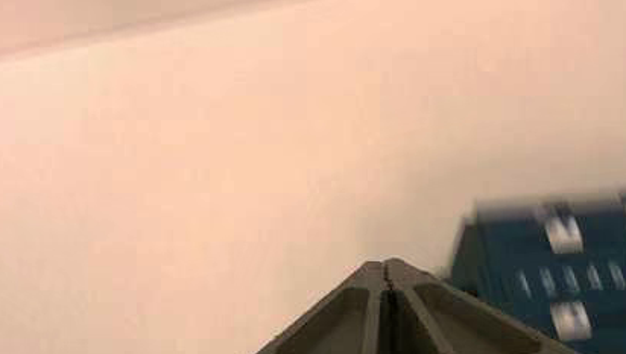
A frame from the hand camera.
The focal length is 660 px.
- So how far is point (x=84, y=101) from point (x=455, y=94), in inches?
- 13.3 inches
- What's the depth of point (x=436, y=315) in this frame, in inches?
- 4.2 inches
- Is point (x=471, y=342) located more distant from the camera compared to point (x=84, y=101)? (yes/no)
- No
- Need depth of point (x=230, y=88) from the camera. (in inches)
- 23.9 inches
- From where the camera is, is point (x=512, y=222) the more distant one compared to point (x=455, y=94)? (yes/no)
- No
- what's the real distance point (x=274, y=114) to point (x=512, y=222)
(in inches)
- 9.7 inches
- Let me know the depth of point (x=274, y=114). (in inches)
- 23.2 inches
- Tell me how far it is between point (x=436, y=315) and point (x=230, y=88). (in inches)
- 20.5 inches
